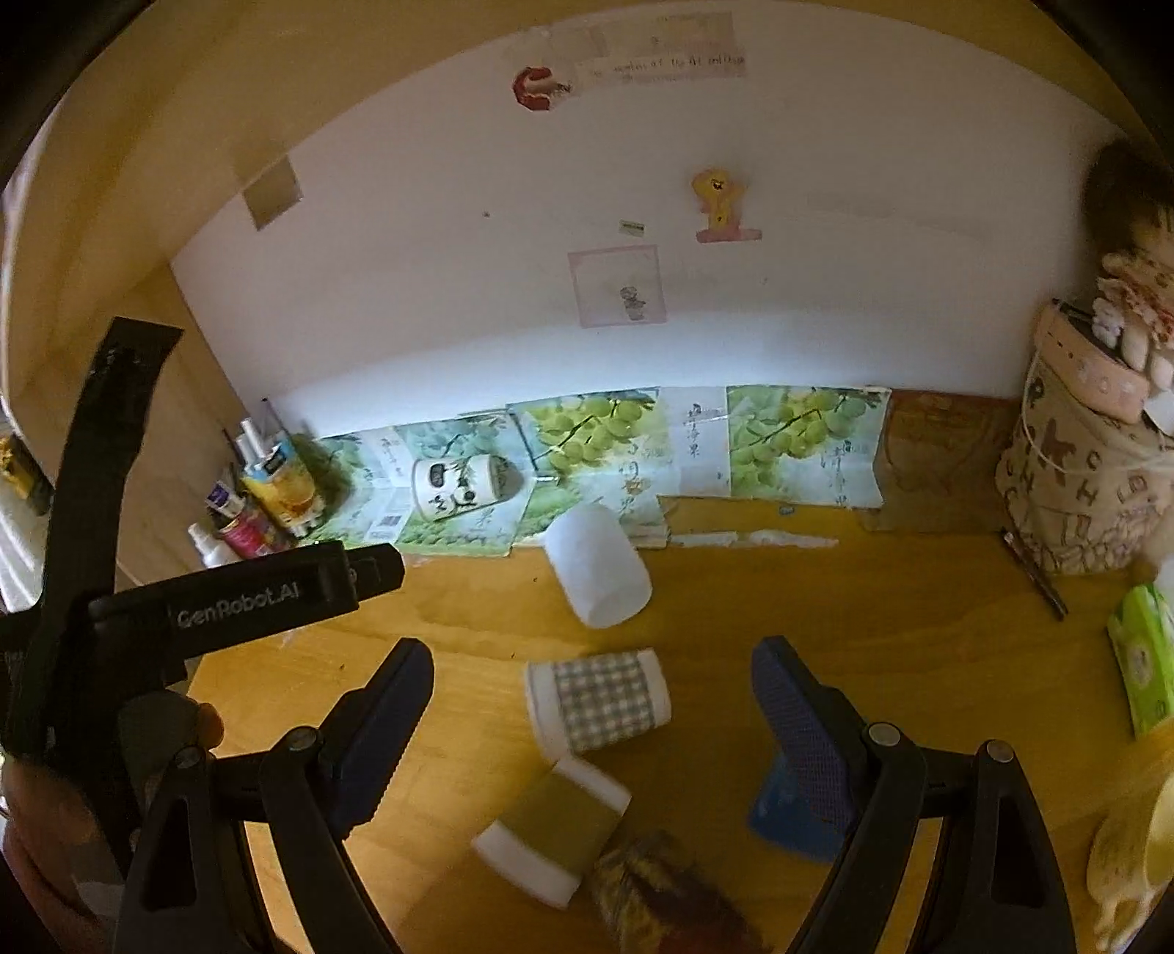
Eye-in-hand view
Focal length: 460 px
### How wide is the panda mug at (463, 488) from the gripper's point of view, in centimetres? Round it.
Around 6 cm, I'd say.

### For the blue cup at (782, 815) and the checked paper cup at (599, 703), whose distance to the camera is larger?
the checked paper cup

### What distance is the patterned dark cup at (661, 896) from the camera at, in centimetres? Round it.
16 cm from the camera.

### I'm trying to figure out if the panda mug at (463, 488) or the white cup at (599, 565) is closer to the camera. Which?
The white cup is nearer.

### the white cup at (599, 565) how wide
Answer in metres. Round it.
It's about 0.06 m across.

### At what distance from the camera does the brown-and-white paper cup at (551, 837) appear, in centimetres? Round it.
Its depth is about 20 cm.

